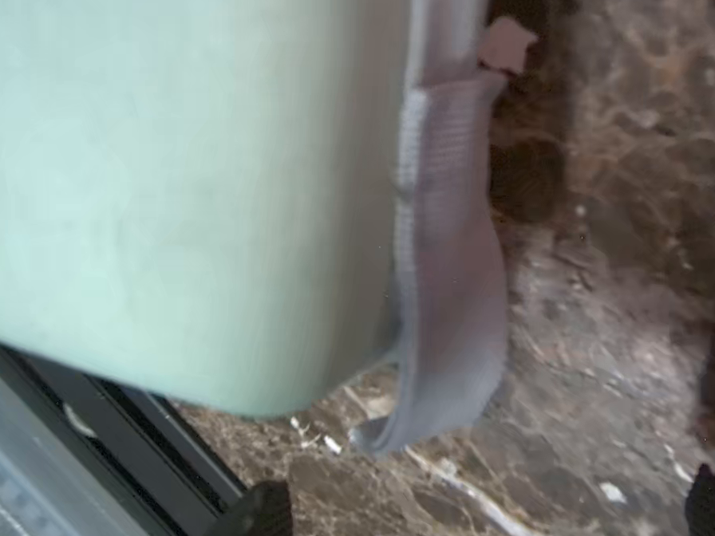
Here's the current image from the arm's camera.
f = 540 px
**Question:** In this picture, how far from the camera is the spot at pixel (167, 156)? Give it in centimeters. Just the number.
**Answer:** 6.6

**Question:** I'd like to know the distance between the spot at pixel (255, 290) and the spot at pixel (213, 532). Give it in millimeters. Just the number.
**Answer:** 48

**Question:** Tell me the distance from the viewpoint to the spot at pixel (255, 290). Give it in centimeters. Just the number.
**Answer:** 6.9

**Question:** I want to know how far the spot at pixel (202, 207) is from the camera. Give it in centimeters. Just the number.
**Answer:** 6.7

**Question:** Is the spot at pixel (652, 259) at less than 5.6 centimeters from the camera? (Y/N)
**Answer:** N

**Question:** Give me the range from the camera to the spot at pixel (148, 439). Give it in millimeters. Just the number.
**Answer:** 193

